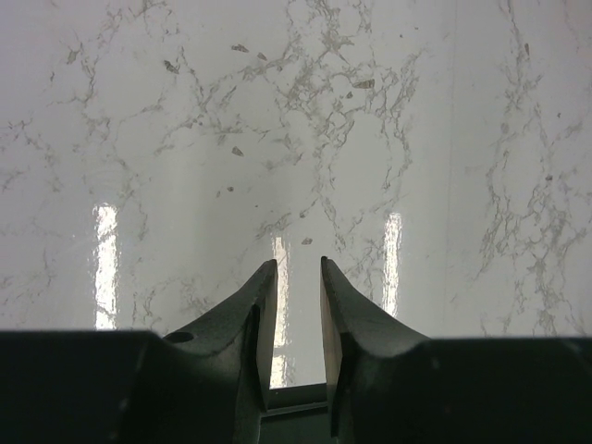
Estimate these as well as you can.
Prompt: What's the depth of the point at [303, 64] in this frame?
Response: It's about 13.4 in away.

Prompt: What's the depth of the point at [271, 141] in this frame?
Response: It's about 13.0 in away.

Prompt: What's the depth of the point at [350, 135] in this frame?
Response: It's about 14.1 in away.

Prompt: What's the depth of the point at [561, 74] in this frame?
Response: It's about 18.2 in away.

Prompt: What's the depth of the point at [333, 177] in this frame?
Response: It's about 13.9 in away.

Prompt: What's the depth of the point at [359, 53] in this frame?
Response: It's about 14.2 in away.

